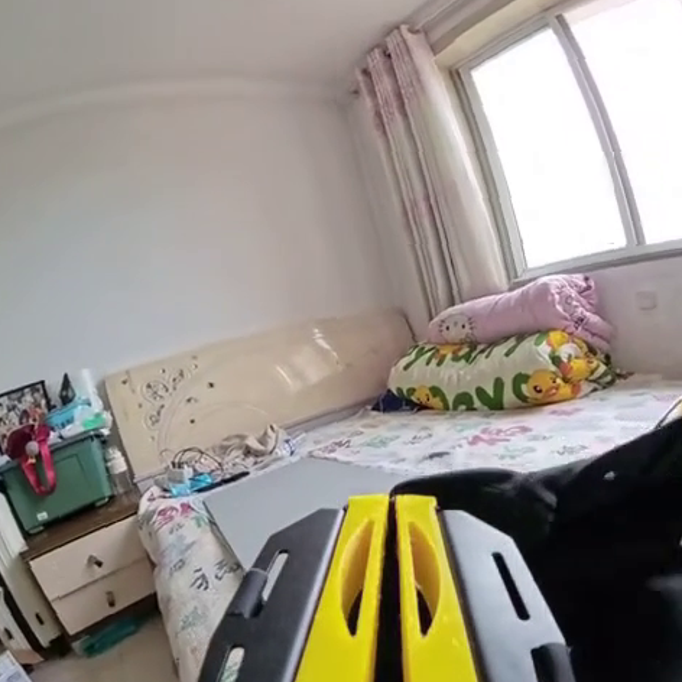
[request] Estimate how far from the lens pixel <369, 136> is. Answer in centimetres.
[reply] 435.5cm
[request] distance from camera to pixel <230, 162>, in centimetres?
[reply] 386.4cm
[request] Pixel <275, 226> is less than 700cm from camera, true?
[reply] yep
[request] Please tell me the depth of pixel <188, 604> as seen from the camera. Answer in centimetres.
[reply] 97.0cm
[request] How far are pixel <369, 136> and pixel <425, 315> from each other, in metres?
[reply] 2.101m
